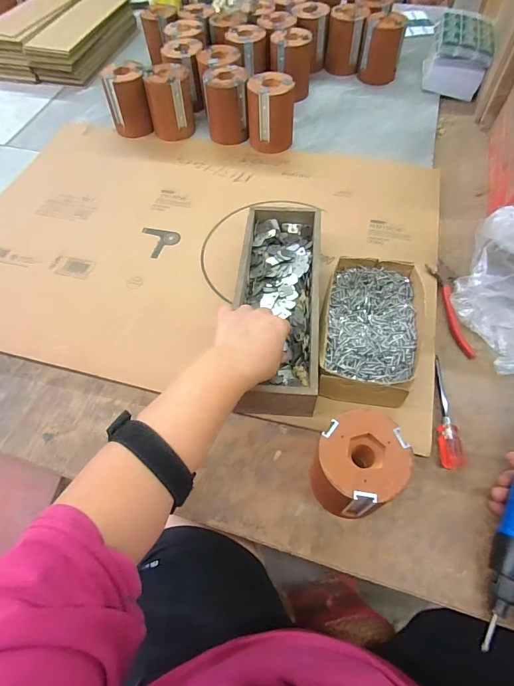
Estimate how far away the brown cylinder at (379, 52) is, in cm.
78.1
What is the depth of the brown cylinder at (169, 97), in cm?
69.2
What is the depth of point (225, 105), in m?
0.651
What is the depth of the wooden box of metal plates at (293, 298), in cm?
47.5
